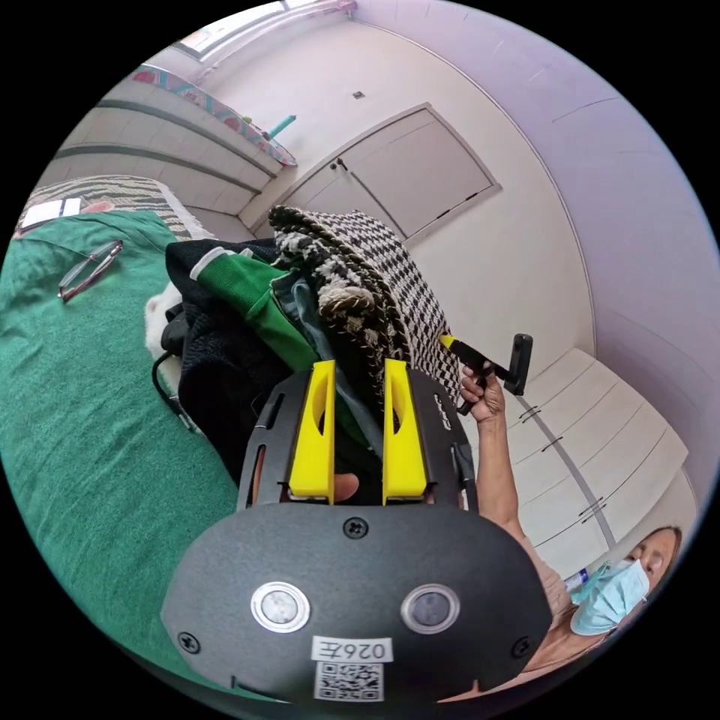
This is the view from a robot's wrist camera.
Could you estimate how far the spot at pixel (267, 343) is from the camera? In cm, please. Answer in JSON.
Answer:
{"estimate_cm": 18.3}
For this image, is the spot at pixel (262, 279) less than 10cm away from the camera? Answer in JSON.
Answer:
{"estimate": false}
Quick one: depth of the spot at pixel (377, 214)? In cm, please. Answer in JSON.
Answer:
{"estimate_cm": 141.4}
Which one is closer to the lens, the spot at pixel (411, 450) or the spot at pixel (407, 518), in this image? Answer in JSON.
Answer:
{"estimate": "spot at pixel (407, 518)"}
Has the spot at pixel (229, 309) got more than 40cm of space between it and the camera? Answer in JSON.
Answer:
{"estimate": false}
